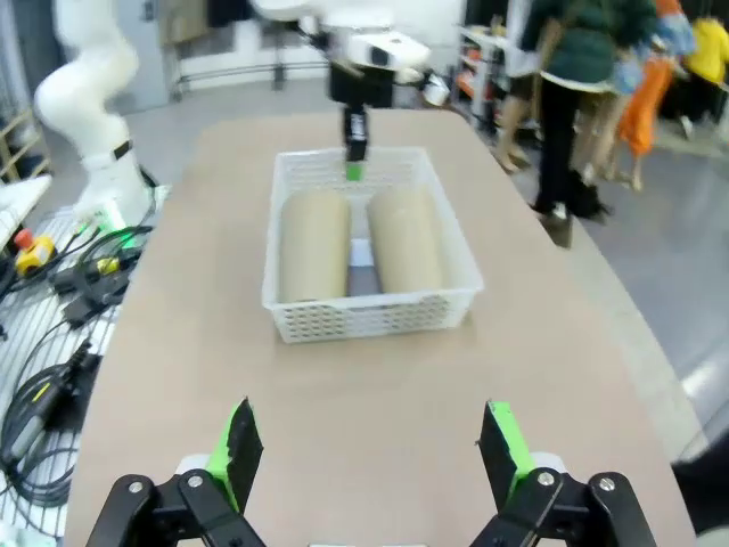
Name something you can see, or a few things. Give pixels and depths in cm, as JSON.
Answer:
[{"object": "white basket", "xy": [366, 320], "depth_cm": 40.9}]

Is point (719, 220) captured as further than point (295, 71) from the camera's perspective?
No

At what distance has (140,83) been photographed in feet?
10.35

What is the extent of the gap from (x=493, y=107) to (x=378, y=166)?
2.51m

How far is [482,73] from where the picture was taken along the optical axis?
8.223 feet

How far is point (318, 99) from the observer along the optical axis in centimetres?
323.6

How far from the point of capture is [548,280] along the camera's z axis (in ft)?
1.64

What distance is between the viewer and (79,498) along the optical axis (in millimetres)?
289

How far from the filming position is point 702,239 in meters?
2.00

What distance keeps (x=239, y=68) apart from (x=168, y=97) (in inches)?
29.04

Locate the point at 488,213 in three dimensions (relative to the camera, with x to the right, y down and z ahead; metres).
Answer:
(0.185, -0.113, 0.603)

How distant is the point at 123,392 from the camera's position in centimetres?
37.7

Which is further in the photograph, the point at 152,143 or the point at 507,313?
the point at 152,143

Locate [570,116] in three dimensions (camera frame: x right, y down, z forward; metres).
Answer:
(0.929, -0.780, 1.616)

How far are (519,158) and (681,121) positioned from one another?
115.72 inches

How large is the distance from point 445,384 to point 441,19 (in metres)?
3.88

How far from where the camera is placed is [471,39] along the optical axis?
2.70m

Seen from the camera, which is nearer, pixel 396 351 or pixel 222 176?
pixel 396 351
